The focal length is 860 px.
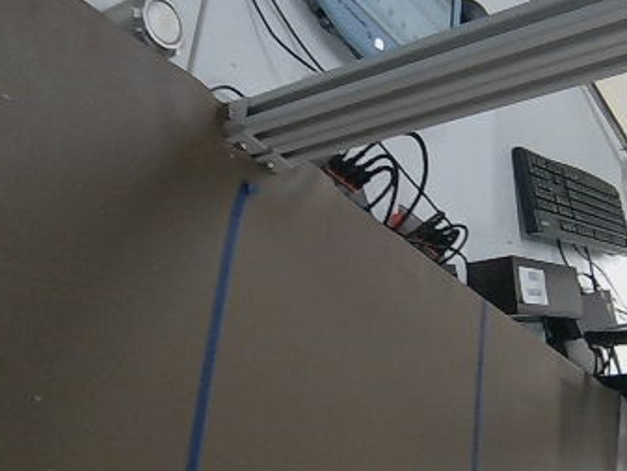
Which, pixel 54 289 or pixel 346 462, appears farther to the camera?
pixel 346 462

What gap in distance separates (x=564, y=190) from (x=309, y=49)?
0.664 meters

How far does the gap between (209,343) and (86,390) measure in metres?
0.113

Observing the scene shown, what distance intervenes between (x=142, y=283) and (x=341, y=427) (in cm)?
24.3

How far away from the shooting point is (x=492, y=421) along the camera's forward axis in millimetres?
958

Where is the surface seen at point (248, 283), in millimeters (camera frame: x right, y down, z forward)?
(-51, 38, 686)

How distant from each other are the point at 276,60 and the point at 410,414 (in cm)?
39.6

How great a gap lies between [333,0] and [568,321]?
0.606m

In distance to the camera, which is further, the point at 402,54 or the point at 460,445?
the point at 460,445

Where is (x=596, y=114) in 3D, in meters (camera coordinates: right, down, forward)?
(0.567, -0.243, 1.711)

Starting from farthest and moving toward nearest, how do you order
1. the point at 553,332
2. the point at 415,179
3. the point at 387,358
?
the point at 553,332, the point at 415,179, the point at 387,358

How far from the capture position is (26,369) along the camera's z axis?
524 mm

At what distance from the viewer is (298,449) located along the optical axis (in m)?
0.699

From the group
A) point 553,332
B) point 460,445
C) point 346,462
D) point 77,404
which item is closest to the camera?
point 77,404

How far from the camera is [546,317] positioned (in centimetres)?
122.0

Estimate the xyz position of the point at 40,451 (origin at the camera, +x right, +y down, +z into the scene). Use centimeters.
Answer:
(-16.3, 12.9, 52.1)

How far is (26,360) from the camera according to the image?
20.68 inches

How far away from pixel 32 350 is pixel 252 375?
0.630 ft

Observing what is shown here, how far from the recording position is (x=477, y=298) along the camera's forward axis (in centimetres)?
97.7

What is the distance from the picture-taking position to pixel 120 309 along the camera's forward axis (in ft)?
1.919

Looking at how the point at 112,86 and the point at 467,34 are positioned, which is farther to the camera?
the point at 112,86

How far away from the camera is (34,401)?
525mm

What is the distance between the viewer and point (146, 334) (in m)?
0.599
